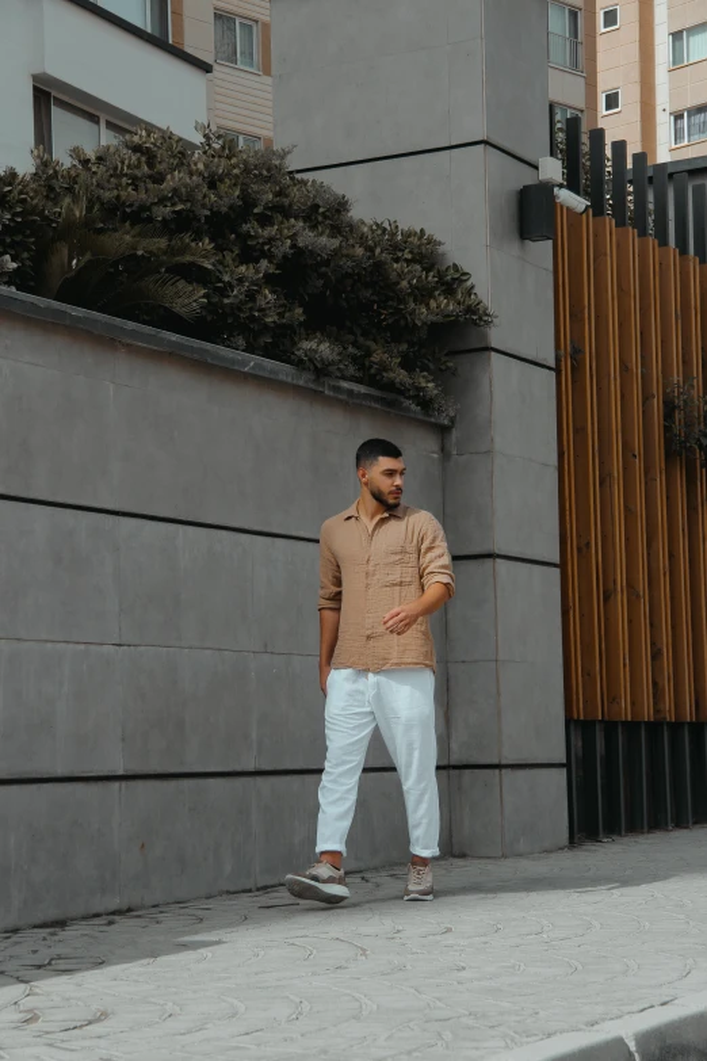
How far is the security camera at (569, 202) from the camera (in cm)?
1170.3
